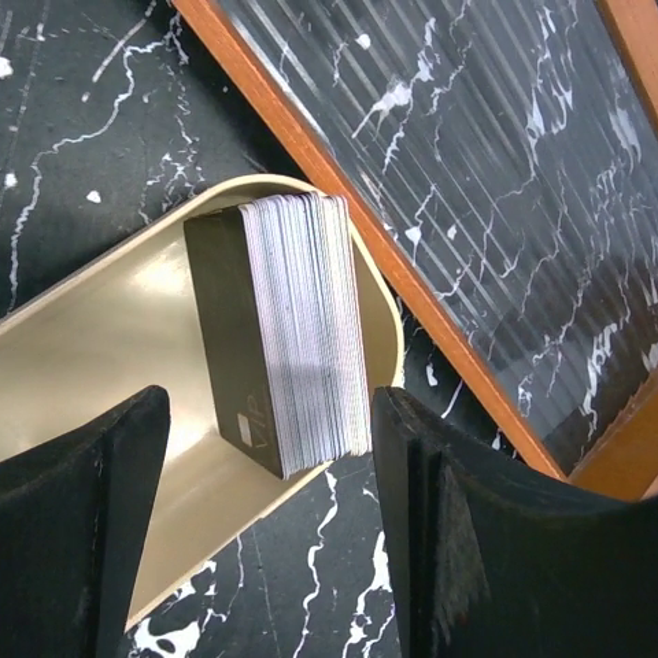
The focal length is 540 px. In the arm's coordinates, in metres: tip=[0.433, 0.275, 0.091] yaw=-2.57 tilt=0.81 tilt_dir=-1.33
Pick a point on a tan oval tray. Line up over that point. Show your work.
Tan oval tray: pixel (110, 332)
Where the gripper would land: (242, 375)
Gap right in the picture ~ -0.040 m
Gap up in the picture ~ 0.012 m
Picture right, in the arm's axes = (cos(yaw), sin(yaw)) = (cos(-2.57), sin(-2.57)) = (-0.841, -0.541)
Picture up, in the arm's axes = (-sin(yaw), cos(yaw)) = (0.541, -0.841)
Move = gap right * picture right + gap up * picture up = -0.040 * (-0.841, -0.541) + 0.012 * (0.541, -0.841) = (0.040, 0.012) m
Target = tip + move = (0.433, 0.275) + (0.040, 0.012) = (0.473, 0.287) m
Distance to move = sqrt(0.040**2 + 0.012**2) = 0.042 m
Lined up before moving (within 0.02 m)? 0.042 >= 0.02, so no
